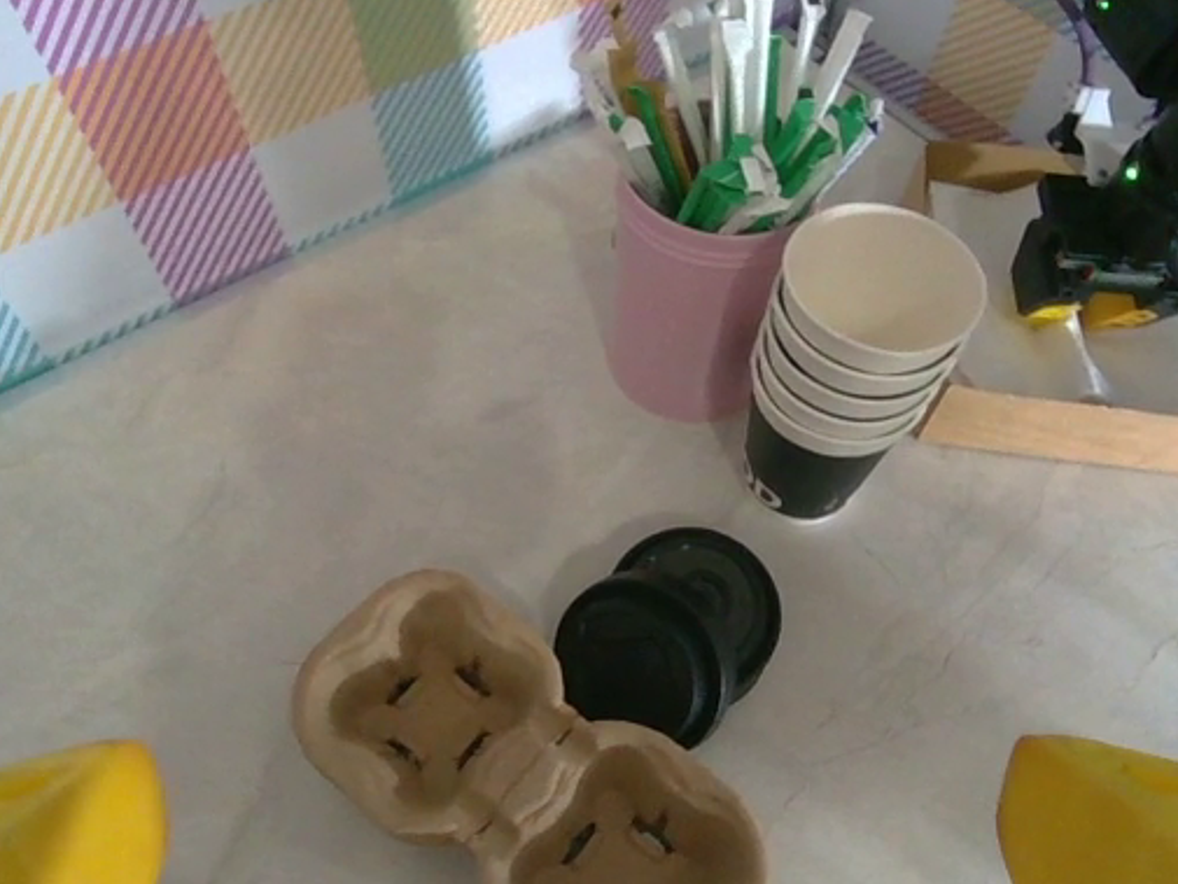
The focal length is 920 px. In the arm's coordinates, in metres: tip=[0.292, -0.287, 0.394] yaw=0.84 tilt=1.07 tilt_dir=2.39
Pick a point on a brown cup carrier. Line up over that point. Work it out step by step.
Brown cup carrier: at (519, 777)
Going straight down, the gripper lands: below the picture
Error right in the picture ≈ -0.015 m
Error up in the picture ≈ 0.084 m
Picture right, in the arm's axes = (cos(yaw), sin(yaw)) = (cos(0.84), sin(0.84)) = (0.667, 0.745)
Picture up, in the arm's axes = (-sin(yaw), cos(yaw)) = (-0.745, 0.667)
Move = error right × picture right + error up × picture up = -0.015 × (0.667, 0.745) + 0.084 × (-0.745, 0.667) = (-0.073, 0.045) m
New position = tip + move = (0.292, -0.287) + (-0.073, 0.045) = (0.219, -0.242) m
Length of the move = √((-0.073)² + 0.045²) = 0.086 m
Lined up to begin with (within 0.02 m)? 0.086 ≥ 0.02, so no
